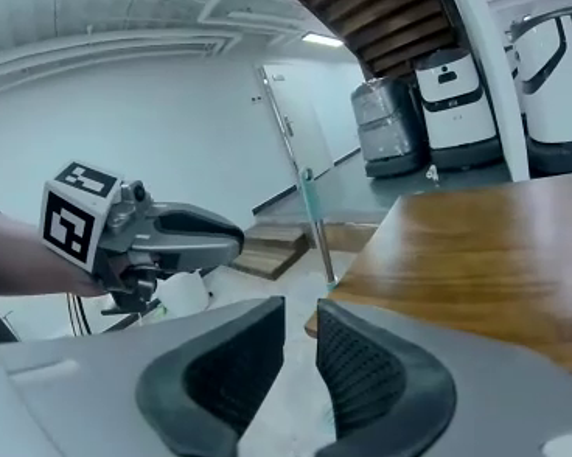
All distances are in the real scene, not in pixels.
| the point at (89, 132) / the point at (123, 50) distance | 0.90 metres |
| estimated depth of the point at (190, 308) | 1.91 metres |
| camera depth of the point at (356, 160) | 3.79 metres |
